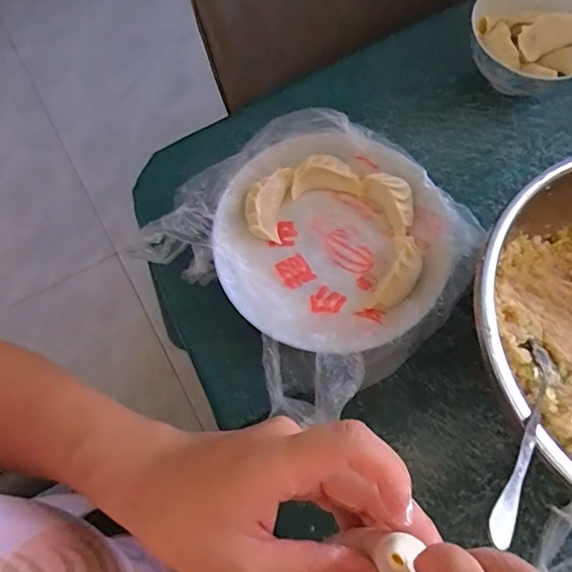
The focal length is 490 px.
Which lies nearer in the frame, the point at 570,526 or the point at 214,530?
the point at 214,530

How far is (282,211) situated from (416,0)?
1.321 feet

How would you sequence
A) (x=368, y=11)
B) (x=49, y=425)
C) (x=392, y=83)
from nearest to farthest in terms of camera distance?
1. (x=49, y=425)
2. (x=392, y=83)
3. (x=368, y=11)

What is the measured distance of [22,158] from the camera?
1525 mm

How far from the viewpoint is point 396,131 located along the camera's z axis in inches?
18.95

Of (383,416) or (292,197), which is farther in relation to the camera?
(292,197)

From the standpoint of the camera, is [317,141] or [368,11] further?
[368,11]

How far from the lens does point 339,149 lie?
1.438 ft

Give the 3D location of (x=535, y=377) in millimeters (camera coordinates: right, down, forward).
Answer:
(160, 58, 314)

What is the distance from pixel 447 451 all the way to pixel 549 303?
14.2cm

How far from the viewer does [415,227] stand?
1.387 feet

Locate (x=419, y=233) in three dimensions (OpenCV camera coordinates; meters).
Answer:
(0.116, -0.046, 0.419)

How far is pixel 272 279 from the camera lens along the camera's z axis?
0.416m

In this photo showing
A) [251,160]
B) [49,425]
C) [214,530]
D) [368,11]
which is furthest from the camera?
[368,11]

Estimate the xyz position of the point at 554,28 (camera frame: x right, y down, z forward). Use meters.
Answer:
(0.258, -0.247, 0.451)

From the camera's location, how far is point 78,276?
1262 mm

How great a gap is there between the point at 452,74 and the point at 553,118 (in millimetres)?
111

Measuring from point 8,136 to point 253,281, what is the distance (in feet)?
4.768

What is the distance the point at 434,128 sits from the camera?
0.483 metres

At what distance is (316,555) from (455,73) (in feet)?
1.554

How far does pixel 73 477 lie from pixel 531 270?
1.154 ft

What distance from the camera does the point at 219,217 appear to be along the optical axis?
414 mm

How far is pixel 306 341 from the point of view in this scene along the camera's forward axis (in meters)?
0.365
